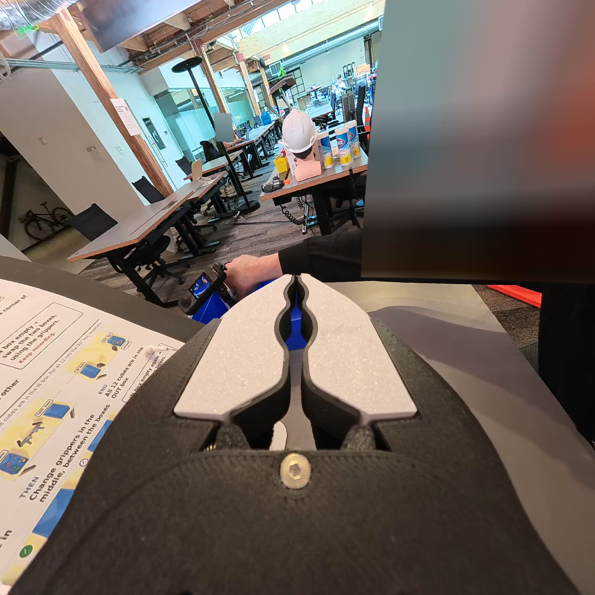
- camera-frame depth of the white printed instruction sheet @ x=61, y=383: 26 centimetres
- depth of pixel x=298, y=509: 4 centimetres
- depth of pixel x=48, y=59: 439 centimetres
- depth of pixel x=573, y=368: 31 centimetres
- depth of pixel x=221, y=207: 421 centimetres
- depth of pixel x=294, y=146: 153 centimetres
